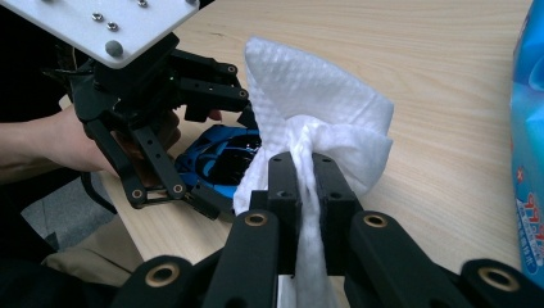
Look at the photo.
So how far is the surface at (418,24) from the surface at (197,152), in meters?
Approximately 0.261 meters
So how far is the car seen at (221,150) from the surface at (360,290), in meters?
Approximately 0.152 meters
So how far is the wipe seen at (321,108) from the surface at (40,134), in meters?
Approximately 0.204 meters
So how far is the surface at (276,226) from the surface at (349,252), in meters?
Approximately 0.021 meters
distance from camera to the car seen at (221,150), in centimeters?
Approximately 20.2 centimeters
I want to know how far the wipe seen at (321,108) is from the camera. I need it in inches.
Approximately 4.7 inches
